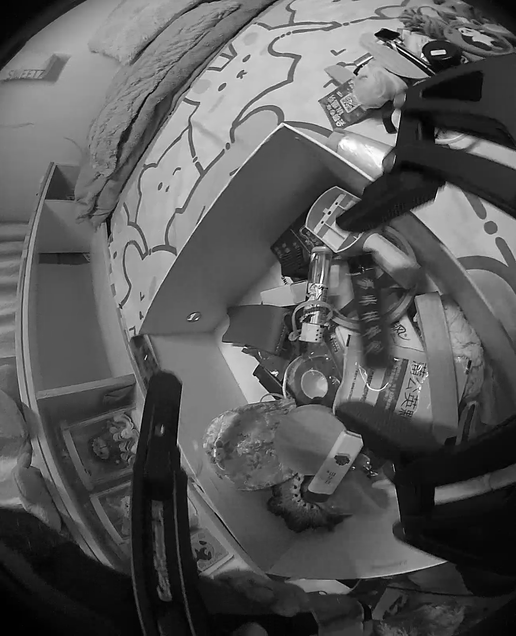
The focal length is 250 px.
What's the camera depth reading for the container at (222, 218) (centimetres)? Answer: 18.7 centimetres
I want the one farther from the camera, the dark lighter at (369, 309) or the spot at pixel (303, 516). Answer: The spot at pixel (303, 516)
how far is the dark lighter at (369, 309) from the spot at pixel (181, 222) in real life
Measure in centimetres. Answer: 37.0 centimetres
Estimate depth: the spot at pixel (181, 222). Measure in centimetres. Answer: 39.9 centimetres
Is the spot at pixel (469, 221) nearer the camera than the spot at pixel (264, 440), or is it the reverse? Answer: The spot at pixel (469, 221)
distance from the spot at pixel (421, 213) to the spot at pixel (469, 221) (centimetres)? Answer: 4.7 centimetres
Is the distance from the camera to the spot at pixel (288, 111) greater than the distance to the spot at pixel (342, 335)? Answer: Yes
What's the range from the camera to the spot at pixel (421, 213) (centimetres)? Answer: 17.8 centimetres
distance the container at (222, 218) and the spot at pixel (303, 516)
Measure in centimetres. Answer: 30.3 centimetres
